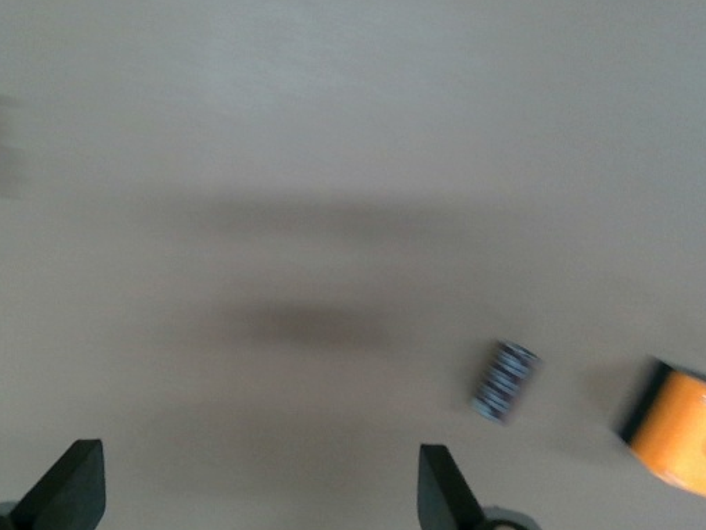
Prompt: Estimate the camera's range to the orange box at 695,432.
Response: Roughly 40.6 cm

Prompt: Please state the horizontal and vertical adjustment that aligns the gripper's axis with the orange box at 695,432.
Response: 31.4 cm right, then 9.8 cm down

